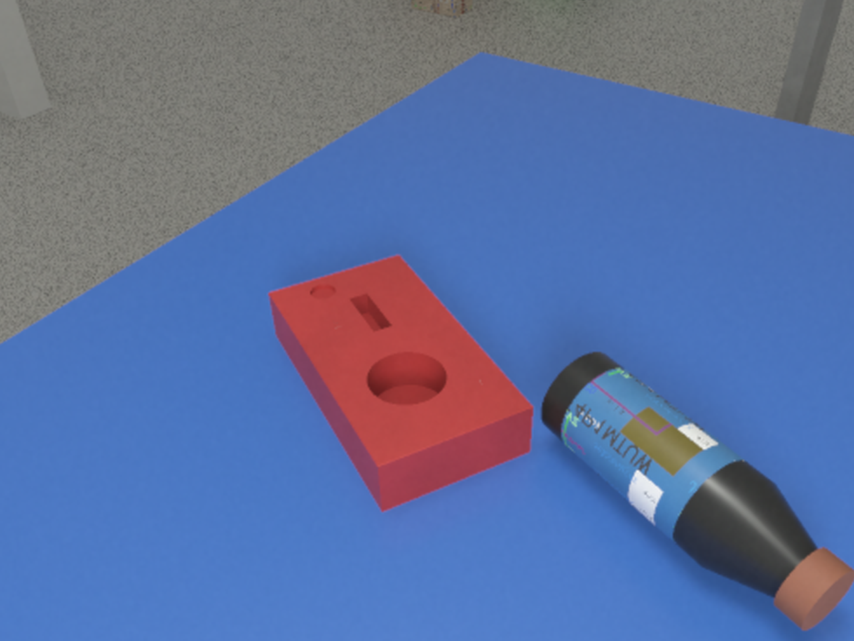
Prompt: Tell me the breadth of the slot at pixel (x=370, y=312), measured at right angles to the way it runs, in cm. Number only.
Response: 1.1

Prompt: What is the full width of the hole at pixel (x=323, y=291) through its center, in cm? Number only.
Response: 1.4

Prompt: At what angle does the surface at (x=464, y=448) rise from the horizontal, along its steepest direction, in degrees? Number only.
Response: 90

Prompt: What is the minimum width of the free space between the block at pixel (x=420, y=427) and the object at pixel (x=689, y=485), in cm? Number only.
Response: 0.6

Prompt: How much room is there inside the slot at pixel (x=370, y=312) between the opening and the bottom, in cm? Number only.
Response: 1.3

